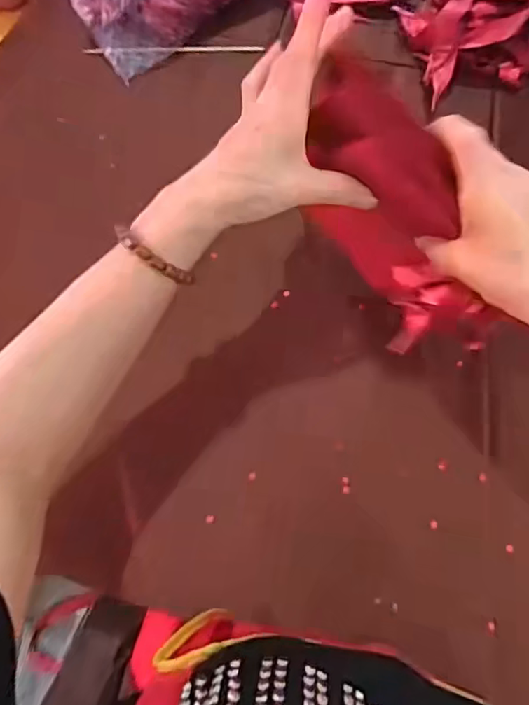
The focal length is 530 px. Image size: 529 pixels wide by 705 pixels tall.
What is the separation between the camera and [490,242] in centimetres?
28.3

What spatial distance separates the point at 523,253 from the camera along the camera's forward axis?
27.2 centimetres

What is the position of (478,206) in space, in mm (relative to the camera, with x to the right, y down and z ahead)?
(121, -82, 275)

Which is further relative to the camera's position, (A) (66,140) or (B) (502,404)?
(A) (66,140)

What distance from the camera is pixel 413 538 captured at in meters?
0.440

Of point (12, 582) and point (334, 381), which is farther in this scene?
point (334, 381)

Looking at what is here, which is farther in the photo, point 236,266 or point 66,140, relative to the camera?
point 66,140

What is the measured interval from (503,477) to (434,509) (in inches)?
2.52

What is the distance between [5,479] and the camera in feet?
1.027

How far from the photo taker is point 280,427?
1.552 feet

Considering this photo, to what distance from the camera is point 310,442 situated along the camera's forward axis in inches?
18.39

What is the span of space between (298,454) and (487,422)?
163 mm

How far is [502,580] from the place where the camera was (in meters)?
0.428

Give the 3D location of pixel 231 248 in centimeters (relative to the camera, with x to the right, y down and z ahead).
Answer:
(-2.9, -9.8, 48.5)

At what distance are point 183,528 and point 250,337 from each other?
0.527 ft

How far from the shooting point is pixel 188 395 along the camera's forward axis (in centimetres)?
47.4

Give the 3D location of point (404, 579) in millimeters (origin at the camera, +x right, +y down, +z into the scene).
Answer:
(112, 172, 436)

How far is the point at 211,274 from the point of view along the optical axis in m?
0.482

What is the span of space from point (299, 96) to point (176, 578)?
353mm

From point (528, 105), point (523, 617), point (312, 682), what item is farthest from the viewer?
point (528, 105)

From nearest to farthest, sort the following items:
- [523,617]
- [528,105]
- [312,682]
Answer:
[312,682], [523,617], [528,105]

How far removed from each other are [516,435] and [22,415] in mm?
368

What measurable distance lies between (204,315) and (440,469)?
0.788 ft
